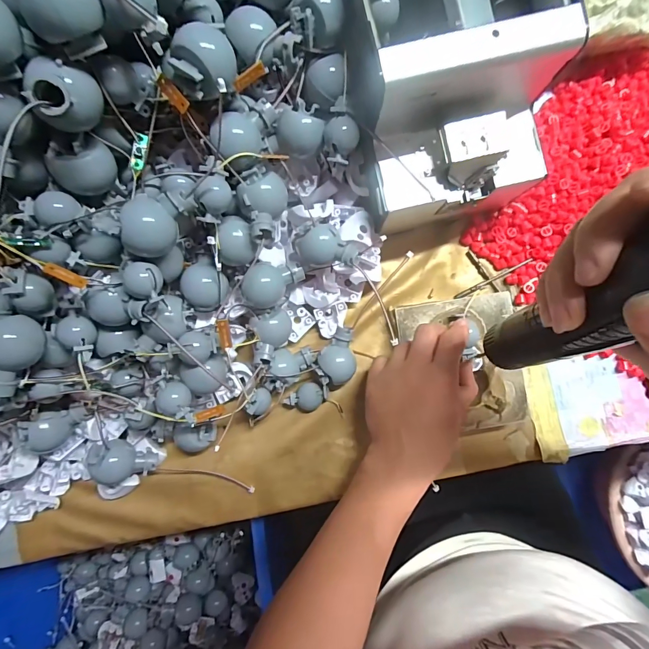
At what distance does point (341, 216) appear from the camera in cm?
32.6

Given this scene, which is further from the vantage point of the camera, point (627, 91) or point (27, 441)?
point (627, 91)

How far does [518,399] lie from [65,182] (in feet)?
1.247

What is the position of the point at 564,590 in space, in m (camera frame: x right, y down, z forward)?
(0.173, 0.192, 0.273)

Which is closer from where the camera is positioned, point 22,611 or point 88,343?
point 88,343

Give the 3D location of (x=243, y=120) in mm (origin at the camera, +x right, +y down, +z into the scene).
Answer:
(-56, -141, 262)

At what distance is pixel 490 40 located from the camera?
0.734 ft

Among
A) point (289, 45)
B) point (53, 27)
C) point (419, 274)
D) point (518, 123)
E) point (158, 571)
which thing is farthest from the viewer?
point (158, 571)

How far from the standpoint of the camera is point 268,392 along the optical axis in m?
0.332

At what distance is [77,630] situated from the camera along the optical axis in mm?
631

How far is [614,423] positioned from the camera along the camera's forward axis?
0.354m

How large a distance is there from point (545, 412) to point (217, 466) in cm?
31.1

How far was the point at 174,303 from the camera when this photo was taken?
28.5 centimetres

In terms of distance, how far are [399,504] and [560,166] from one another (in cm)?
32.3

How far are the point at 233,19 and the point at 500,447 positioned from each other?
1.309 feet

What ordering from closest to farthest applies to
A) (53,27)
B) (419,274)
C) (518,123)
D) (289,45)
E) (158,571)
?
(53,27) → (289,45) → (518,123) → (419,274) → (158,571)

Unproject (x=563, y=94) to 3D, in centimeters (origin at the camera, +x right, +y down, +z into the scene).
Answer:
(23.0, -22.2, 36.5)

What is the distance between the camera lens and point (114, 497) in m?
0.352

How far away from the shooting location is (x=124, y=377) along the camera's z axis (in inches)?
12.20

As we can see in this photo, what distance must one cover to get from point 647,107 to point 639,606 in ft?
1.392

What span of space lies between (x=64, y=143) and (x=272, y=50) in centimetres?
14.5

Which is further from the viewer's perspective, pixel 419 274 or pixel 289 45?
pixel 419 274

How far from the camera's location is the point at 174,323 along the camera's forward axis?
279 millimetres
